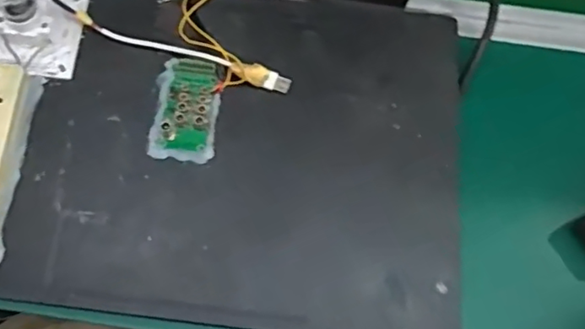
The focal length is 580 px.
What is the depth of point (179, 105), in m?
0.479
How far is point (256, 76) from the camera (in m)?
0.486
